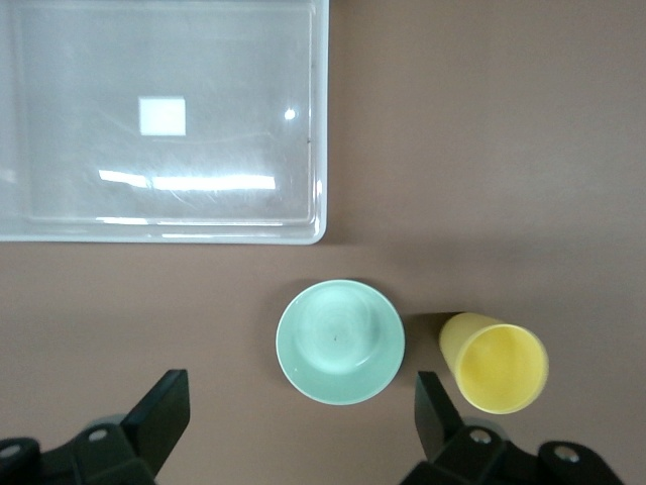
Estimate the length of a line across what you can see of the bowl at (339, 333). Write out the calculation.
Real size ≈ 11.9 cm
Opposite edges: (276, 342), (404, 342)
Apparent size = 404 − 276 = 128 px
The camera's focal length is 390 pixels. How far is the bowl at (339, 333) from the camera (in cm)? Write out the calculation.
Depth = focal length × real size ÷ apparent size = 390 × 11.9 ÷ 128 = 36.3 cm
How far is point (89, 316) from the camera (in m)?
0.40
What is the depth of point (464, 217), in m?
0.39
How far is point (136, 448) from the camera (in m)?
0.11
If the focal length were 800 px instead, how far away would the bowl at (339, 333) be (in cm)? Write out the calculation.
Depth = focal length × real size ÷ apparent size = 800 × 11.9 ÷ 128 = 74.4 cm
